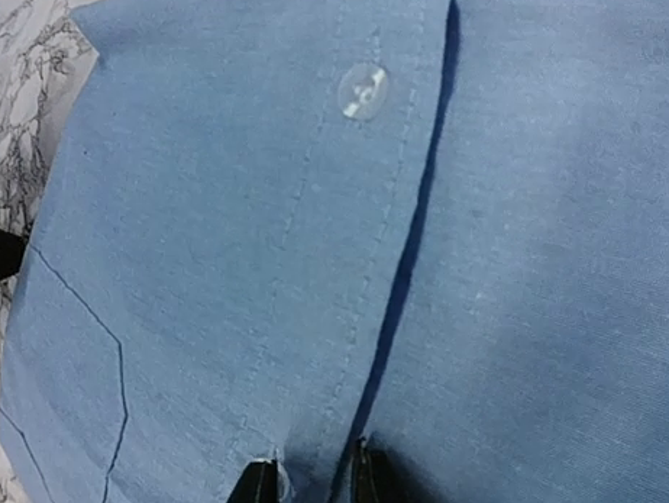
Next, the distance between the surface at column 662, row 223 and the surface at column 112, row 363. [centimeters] 14 centimeters
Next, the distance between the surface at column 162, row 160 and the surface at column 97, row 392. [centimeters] 7 centimeters
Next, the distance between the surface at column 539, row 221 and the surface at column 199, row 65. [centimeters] 10 centimeters
